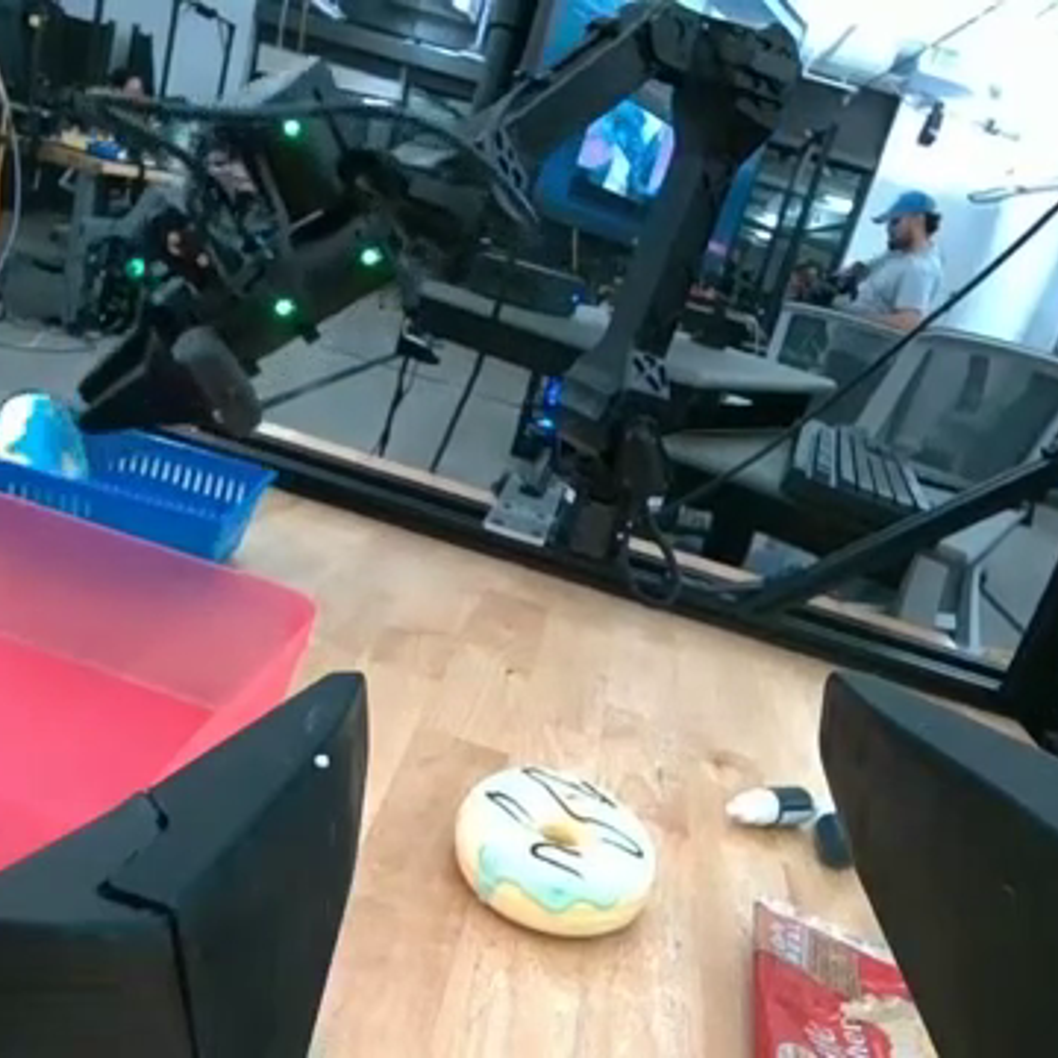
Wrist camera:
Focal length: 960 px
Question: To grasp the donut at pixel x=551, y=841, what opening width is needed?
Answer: About 3.1 inches

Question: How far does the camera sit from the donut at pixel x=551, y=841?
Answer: About 14.7 inches

